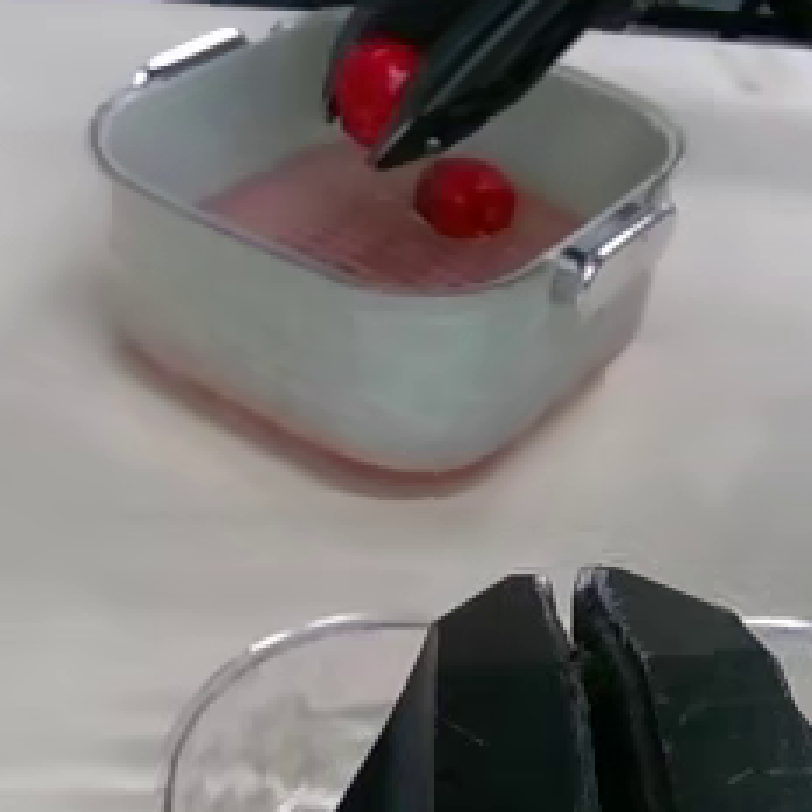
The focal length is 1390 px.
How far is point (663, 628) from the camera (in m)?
0.081
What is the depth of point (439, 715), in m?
0.073
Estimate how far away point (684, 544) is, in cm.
39.5
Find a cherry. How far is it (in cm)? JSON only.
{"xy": [379, 78], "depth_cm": 34.9}
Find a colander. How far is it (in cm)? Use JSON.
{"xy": [306, 208], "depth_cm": 46.7}
